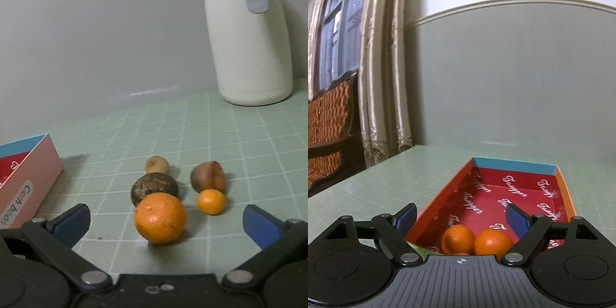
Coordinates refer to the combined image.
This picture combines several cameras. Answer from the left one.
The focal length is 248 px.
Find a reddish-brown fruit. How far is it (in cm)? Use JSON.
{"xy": [208, 177], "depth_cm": 20.3}
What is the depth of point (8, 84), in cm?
57.0
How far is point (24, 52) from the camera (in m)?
0.517
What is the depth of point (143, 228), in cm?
17.0
